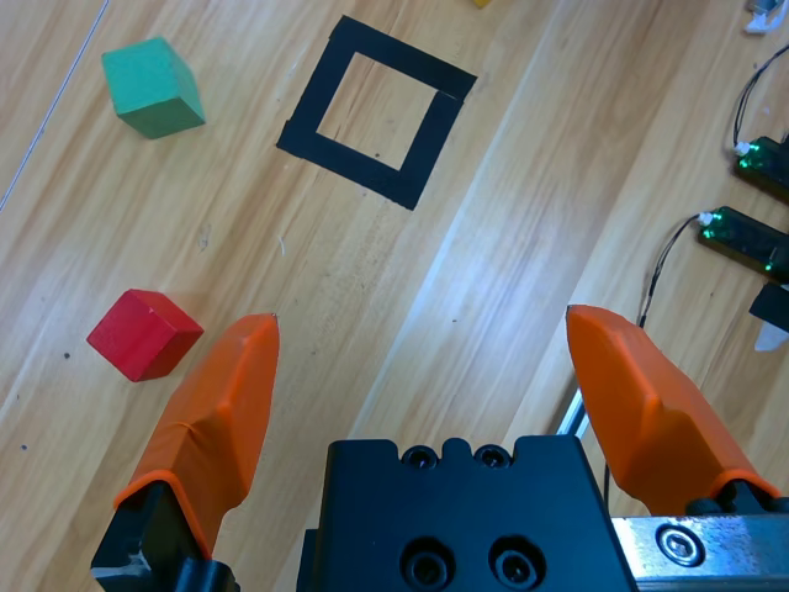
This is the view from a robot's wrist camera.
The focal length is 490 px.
[request] If the image centre were the origin and the x-axis pointed left, would the red cube at pixel column 146, row 333's x value be positive or negative?
[reply] positive
[request] Moving leftward in the image from the square at pixel column 351, row 37, is the gripper heading away from or toward the green cube at pixel column 152, row 83?
[reply] toward
[request] Nudging the red cube at pixel column 146, row 333 so it sits nearer the image's vertical centre line means moving it which way, left or right?
[reply] right
[request] If only a small saucer is free to put one down on, which would fit on it less easily, the green cube at pixel column 152, row 83 or the square at pixel column 351, row 37?
[reply] the square
[request] If the camera can't move and both are equally far away, which of the square at pixel column 351, row 37 or the green cube at pixel column 152, row 83 would need a more telephoto setting to fill the picture?
[reply] the green cube
[request] To set a cup at the far left of the pair in the image, next to which object should it go, the square at pixel column 351, row 37 or the green cube at pixel column 152, row 83?
[reply] the green cube
